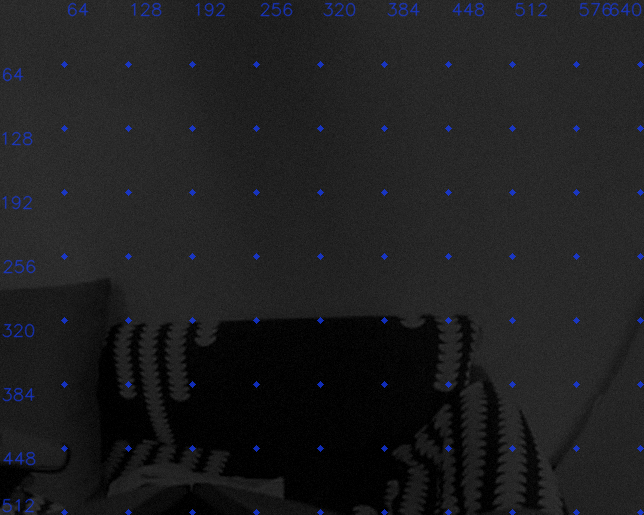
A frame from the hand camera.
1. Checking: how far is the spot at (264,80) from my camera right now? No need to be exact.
19 inches
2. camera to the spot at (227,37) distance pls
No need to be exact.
18 inches
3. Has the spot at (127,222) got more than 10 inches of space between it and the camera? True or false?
true
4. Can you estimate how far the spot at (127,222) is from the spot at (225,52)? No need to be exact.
14 inches
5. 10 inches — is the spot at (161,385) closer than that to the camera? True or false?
false
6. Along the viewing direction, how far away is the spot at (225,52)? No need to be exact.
19 inches
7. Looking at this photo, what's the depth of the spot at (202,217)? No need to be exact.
22 inches
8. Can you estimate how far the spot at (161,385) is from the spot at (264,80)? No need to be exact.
24 inches
